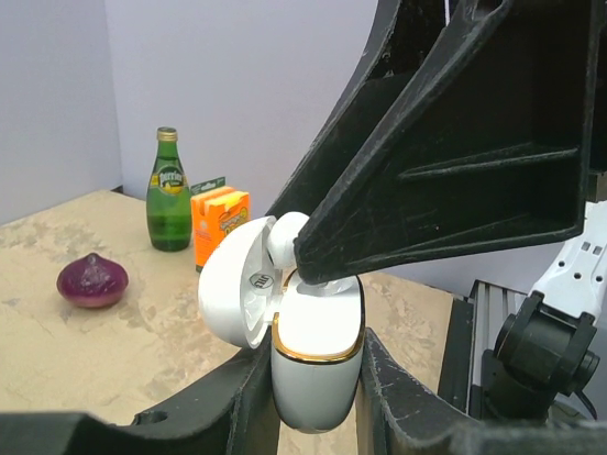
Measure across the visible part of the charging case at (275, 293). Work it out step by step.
Physical size: about 4.9 cm
Endpoints: (229, 236), (354, 391)
Size in the image = sqrt((354 - 229)^2 + (391 - 236)^2) = 199 px
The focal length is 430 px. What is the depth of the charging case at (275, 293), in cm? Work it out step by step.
Depth = focal length * physical size / size in the image = 430 * 4.9 / 199 = 10.6 cm
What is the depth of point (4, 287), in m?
0.54
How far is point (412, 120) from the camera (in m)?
0.11
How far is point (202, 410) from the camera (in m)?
0.08
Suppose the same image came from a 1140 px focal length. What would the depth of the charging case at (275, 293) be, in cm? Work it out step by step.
Depth = focal length * physical size / size in the image = 1140 * 4.9 / 199 = 28.1 cm
